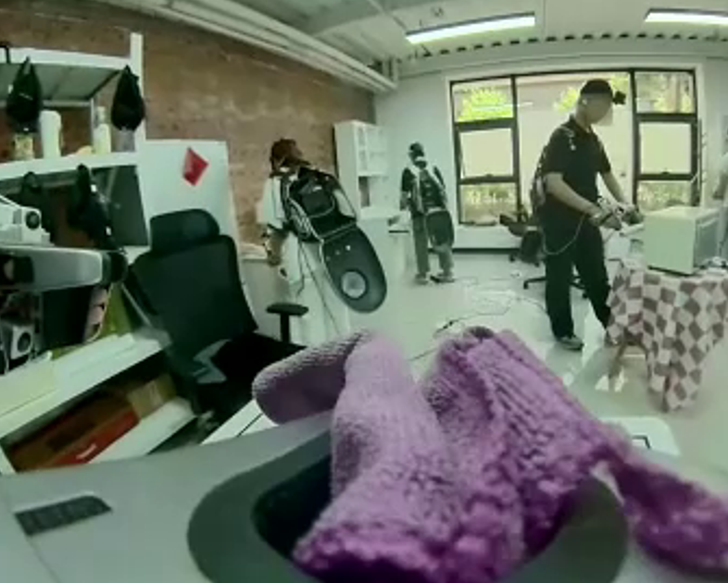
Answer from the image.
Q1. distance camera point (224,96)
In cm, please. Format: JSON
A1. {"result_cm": 257.2}

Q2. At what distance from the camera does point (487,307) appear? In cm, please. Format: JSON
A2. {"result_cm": 313.0}

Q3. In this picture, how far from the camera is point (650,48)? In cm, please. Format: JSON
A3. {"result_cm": 284.4}

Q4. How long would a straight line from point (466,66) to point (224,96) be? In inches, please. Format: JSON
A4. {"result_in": 145.6}

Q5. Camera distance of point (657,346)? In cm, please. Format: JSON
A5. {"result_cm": 126.7}

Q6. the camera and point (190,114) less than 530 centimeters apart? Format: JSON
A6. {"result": true}

